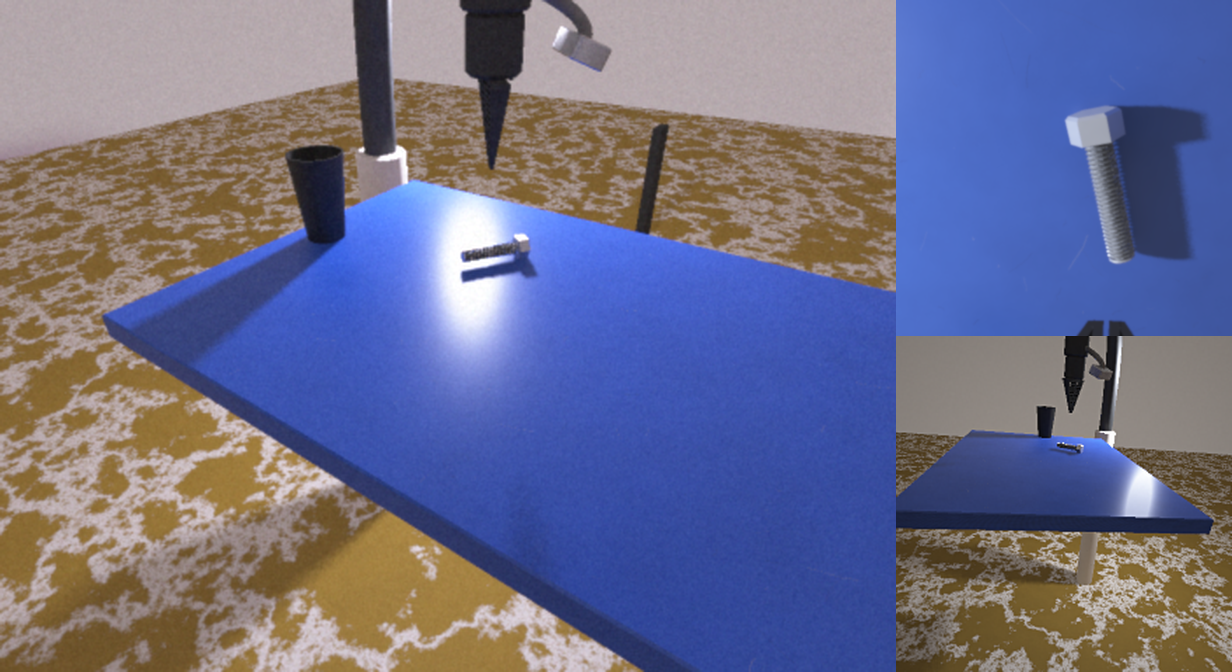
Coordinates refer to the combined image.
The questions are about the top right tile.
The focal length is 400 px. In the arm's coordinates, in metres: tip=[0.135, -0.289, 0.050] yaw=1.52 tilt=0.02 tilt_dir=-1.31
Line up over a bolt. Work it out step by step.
Bolt: at (1105, 174)
Going straight down, the gripper lands at: (1112, 207)
Gap right in the picture ≈ -0.004 m
Gap up in the picture ≈ 0.019 m
Picture right, in the arm's axes = (cos(yaw), sin(yaw)) = (cos(1.52), sin(1.52)) = (0.051, 0.999)
Picture up, in the arm's axes = (-sin(yaw), cos(yaw)) = (-0.999, 0.051)
Move = gap right · picture right + gap up · picture up = -0.004 · (0.051, 0.999) + 0.019 · (-0.999, 0.051) = (-0.019, -0.003) m
Target = tip + move = (0.135, -0.289) + (-0.019, -0.003) = (0.116, -0.292) m
Length of the move = √((-0.019)² + (-0.003)²) = 0.019 m
Already lined up (within 0.02 m)? 0.019 < 0.02, so yes
